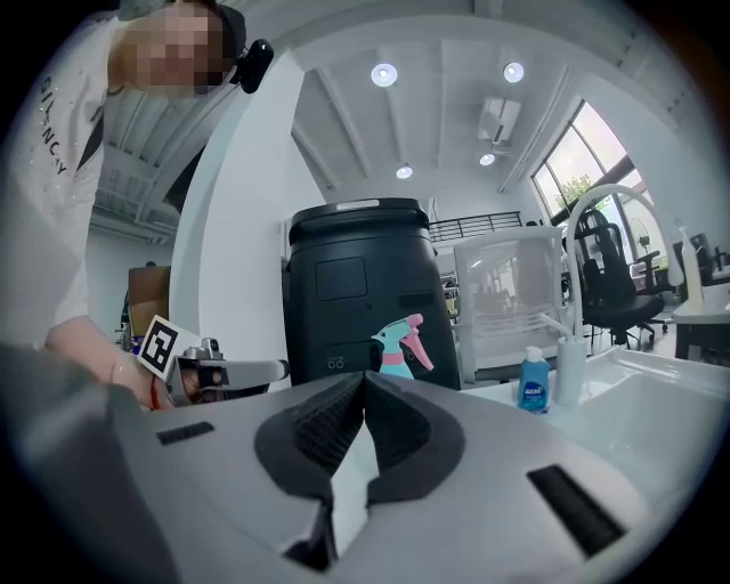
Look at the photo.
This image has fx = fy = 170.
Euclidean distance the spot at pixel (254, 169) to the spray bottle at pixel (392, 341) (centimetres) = 57.0
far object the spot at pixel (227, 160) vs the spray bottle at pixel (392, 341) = spot at pixel (227, 160)
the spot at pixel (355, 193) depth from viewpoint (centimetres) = 573.8
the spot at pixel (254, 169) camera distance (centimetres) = 38.4
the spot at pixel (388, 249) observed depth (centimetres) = 52.5
